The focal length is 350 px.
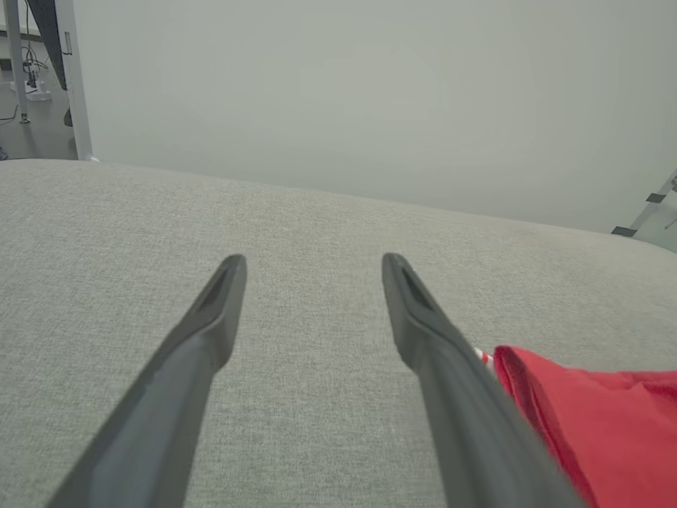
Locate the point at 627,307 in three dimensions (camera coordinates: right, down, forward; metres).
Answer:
(0.297, 0.055, 0.380)

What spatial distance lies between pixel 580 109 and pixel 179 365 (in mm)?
807

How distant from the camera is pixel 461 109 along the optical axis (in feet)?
2.061

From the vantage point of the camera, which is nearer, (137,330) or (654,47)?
(137,330)

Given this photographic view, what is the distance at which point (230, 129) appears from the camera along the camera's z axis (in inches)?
23.63

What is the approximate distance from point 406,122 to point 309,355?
0.527m

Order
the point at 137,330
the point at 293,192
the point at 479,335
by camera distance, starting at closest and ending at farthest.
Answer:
1. the point at 137,330
2. the point at 479,335
3. the point at 293,192

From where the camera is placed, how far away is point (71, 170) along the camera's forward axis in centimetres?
34.9

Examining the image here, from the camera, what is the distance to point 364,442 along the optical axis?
19.4cm

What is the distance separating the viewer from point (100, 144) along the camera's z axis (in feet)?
1.938

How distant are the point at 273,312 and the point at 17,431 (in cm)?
15.3

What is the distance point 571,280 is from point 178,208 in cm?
42.1

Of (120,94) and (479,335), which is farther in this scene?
(120,94)

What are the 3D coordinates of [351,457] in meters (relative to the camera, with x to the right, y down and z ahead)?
(0.007, 0.108, 0.187)

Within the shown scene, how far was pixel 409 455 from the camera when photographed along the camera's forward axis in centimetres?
19.6

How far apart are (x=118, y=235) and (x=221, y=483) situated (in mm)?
211

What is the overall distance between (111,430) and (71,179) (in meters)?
0.388

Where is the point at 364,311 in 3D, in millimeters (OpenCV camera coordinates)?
(20, 44, 270)

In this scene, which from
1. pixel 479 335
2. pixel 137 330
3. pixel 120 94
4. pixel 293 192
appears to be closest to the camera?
pixel 137 330

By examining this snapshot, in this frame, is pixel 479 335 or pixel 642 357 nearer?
pixel 479 335

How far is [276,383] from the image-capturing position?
0.205 m

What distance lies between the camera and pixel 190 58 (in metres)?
0.523

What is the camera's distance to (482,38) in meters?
0.560
